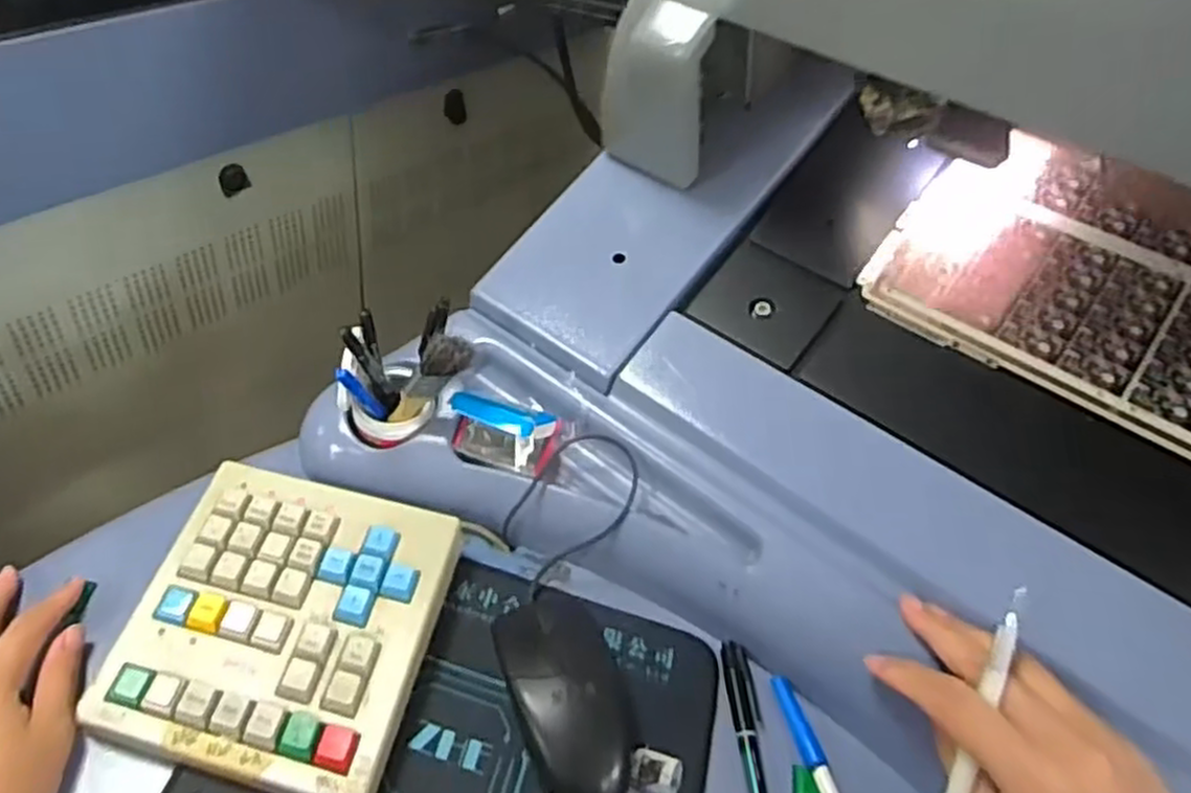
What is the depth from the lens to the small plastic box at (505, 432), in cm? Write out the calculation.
Edges: (448, 407), (560, 432)
True size parallel to the image plane ≈ 7.2 cm
Apparent size = √((560 - 448)² + (432 - 407)²) = 115 px
Focal length ≈ 800 px
Depth = focal length · true size / apparent size = 800 · 7.2 / 115 = 50.1 cm
